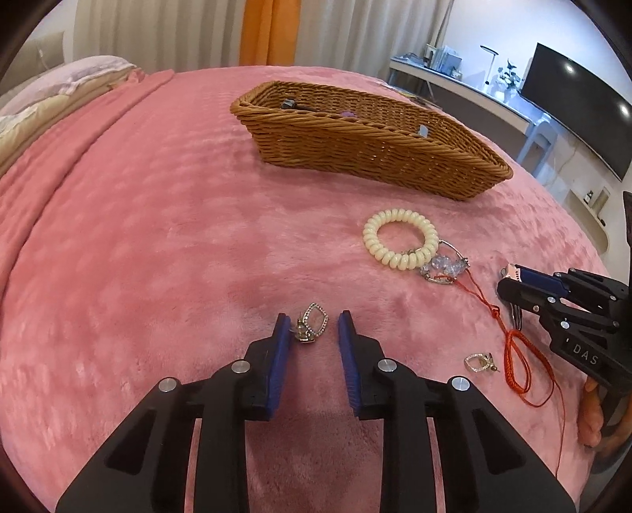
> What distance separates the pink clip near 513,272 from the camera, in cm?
15.0
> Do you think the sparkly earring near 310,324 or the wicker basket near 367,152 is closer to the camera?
sparkly earring
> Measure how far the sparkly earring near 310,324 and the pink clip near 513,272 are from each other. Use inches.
6.6
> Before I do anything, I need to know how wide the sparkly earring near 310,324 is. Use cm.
1.4
